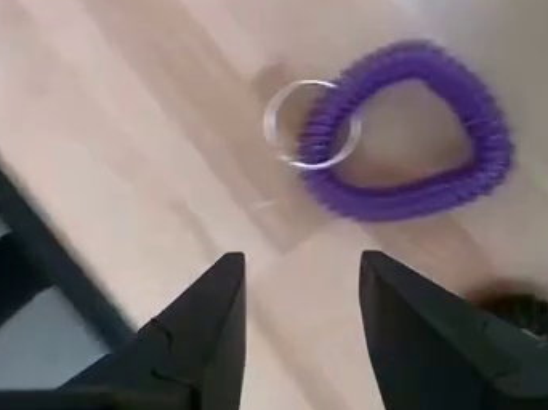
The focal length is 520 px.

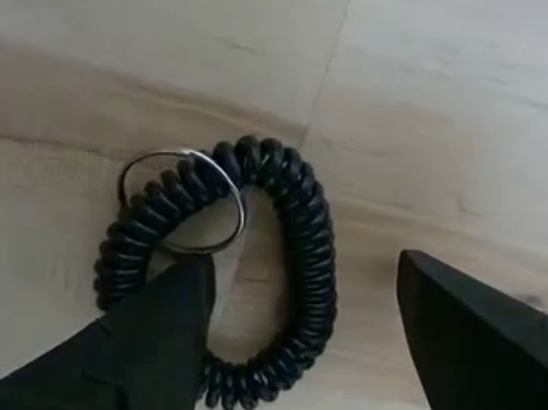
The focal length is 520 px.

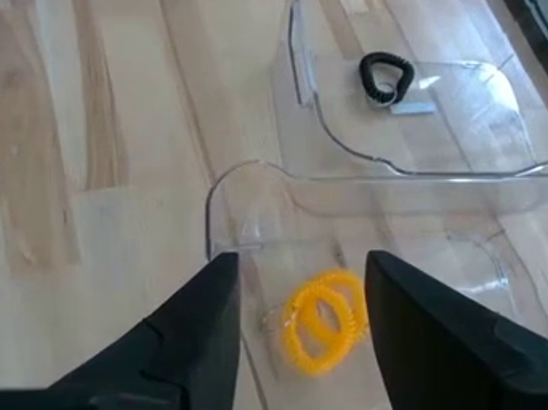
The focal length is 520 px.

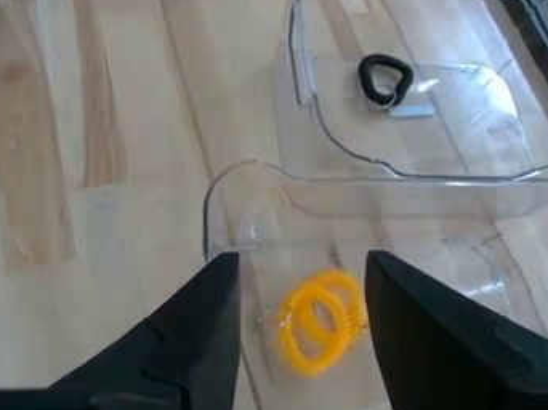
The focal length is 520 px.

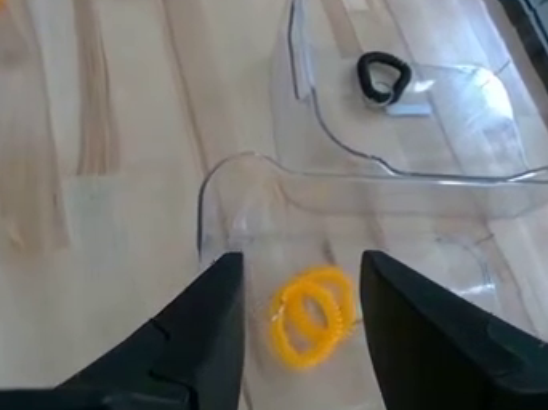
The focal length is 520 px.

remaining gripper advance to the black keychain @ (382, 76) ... 0.36 m.
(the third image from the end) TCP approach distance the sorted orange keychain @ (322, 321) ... 0.19 m.
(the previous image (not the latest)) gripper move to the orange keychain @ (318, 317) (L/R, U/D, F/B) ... 0.02 m to the right, 0.14 m down, 0.20 m forward.
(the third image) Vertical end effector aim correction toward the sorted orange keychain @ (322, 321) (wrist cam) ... Down.
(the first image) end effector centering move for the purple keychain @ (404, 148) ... 0.03 m to the right, 0.02 m up.
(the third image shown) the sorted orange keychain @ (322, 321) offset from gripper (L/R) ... 0.03 m to the right.
